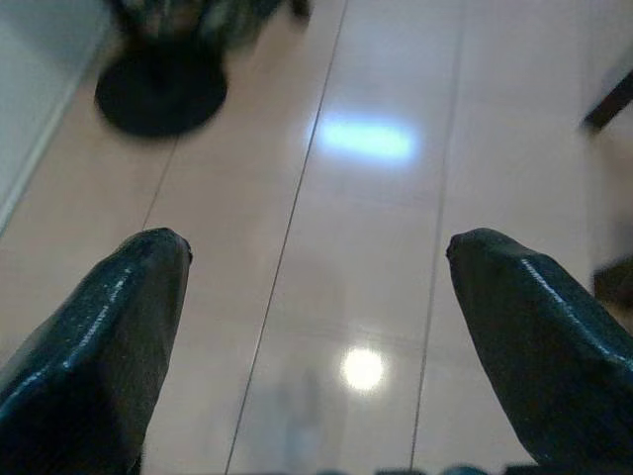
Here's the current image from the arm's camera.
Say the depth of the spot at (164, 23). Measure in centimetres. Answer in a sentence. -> The distance from the camera to the spot at (164, 23) is 93 cm.
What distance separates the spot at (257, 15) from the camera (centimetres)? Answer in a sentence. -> The estimated depth of the spot at (257, 15) from the camera is 91 cm.
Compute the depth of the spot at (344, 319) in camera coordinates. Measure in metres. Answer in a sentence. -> The spot at (344, 319) sits 0.73 m from the camera.
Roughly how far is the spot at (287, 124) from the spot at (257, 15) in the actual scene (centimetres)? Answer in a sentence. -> The Euclidean distance from the spot at (287, 124) to the spot at (257, 15) measures 28 cm.
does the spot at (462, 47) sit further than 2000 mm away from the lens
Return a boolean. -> False
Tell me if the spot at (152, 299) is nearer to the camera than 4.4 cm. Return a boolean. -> False
